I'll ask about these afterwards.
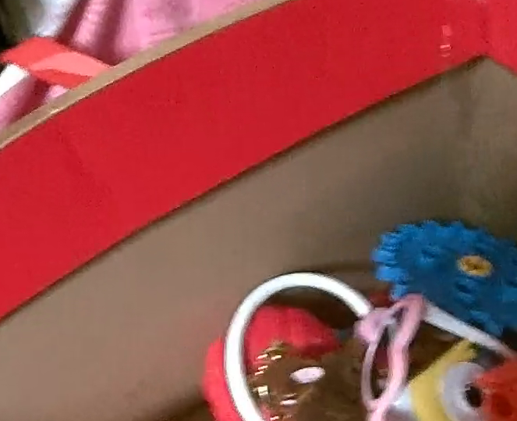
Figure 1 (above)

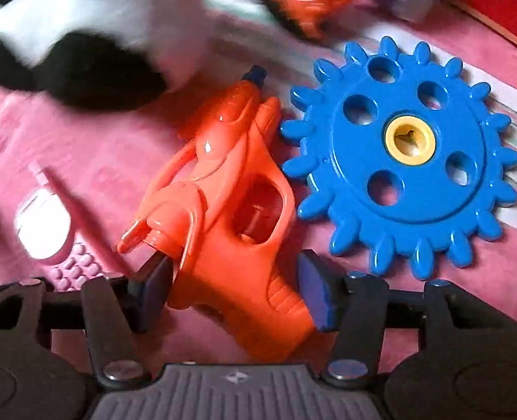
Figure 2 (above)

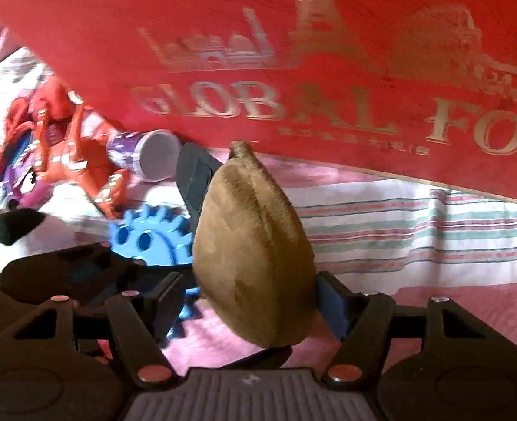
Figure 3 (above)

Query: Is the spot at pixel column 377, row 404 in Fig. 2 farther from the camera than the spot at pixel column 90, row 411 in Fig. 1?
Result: no
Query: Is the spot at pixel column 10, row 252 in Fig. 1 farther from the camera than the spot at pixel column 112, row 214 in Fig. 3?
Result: no
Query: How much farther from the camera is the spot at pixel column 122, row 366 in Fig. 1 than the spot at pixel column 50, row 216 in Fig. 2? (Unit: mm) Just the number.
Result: 134
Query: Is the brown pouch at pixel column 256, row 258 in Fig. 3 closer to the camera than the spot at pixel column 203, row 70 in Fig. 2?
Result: yes
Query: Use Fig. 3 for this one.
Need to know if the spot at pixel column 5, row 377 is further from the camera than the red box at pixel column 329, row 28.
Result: no
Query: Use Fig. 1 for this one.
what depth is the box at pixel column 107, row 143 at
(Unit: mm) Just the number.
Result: 239
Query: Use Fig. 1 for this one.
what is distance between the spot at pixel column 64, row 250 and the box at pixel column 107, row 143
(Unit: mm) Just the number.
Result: 52
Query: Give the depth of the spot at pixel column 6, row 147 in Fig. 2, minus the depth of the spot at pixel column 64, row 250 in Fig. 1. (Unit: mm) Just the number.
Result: -47
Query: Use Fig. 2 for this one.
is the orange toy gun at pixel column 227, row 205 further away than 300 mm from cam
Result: no
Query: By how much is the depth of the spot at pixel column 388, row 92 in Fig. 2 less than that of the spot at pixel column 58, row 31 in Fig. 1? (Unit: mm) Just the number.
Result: 175
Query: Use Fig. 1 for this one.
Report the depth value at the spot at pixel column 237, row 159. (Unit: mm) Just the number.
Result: 277
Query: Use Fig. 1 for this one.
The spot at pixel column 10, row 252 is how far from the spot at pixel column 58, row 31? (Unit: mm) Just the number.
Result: 178
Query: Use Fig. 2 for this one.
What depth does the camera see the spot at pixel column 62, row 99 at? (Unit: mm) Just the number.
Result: 138
